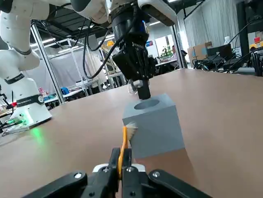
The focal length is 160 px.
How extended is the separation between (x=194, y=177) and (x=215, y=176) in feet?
0.080

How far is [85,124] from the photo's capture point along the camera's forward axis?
588 mm

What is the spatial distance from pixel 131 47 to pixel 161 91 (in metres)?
0.450

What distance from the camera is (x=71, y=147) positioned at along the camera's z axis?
0.413 m

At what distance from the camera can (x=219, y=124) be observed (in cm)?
31.2

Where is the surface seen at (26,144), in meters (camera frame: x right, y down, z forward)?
(-0.367, 0.157, 0.547)

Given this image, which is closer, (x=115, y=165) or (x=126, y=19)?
(x=115, y=165)

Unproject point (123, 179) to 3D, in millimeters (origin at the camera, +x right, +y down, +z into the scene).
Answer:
(-5, 49, 98)

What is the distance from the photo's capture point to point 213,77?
731mm

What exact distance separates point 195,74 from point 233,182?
0.833 m

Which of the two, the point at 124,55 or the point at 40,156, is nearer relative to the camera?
the point at 124,55

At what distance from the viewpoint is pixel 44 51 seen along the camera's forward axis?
143.9cm

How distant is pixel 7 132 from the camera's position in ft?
2.637

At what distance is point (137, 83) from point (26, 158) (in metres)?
0.369

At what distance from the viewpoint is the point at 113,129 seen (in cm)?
45.4

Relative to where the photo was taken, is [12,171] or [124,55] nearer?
[124,55]

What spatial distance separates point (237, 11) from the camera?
3.051 feet
